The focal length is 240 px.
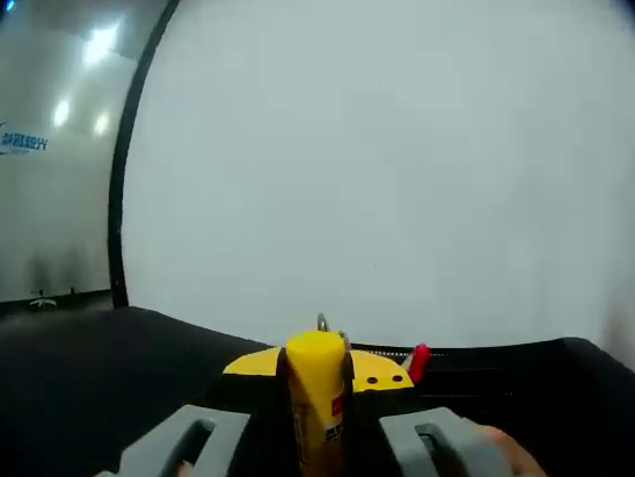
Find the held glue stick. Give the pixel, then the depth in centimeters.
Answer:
[319,419], 9.8 centimeters

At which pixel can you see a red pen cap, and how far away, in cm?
[416, 362], 12.8 cm

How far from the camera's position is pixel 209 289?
50.0 centimetres

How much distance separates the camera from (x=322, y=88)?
1.326ft

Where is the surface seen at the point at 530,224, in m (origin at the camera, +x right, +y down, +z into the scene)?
(0.345, -0.023, 0.289)

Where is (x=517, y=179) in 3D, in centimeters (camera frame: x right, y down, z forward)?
(32.5, -9.6, 29.4)

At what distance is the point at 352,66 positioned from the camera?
38.3 centimetres

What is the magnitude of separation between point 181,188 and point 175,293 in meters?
0.26

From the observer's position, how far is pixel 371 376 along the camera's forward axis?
83 mm

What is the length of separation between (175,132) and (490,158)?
0.72 m

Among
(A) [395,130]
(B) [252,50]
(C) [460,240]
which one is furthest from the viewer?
(B) [252,50]

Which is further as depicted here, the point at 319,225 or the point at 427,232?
the point at 319,225

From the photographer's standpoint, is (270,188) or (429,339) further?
(270,188)

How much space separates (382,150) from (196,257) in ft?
1.46

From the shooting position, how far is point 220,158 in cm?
48.4

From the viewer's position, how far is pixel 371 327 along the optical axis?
0.38 metres

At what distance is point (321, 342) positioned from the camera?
10.7 centimetres

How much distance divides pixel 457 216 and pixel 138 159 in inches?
34.46

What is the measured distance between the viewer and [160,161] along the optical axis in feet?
1.86
